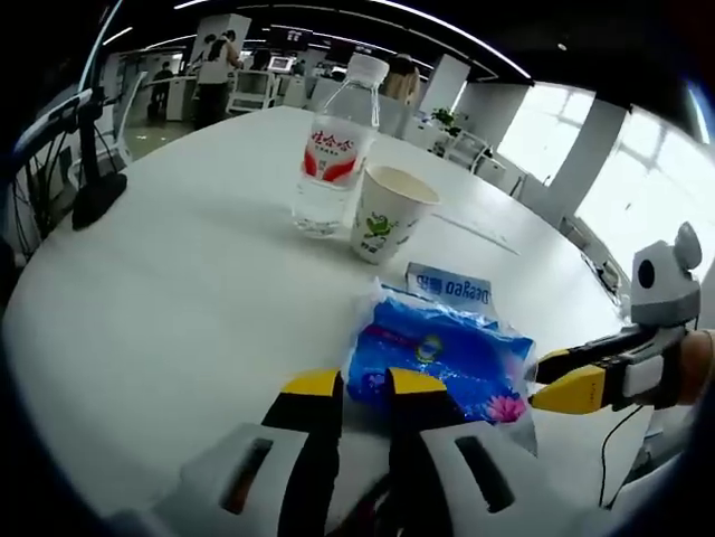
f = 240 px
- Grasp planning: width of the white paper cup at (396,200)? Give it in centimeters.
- About 5.8 centimeters.
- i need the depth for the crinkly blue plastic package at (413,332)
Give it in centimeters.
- About 13.4 centimeters.
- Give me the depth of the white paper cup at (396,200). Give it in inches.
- It's about 7.2 inches away.
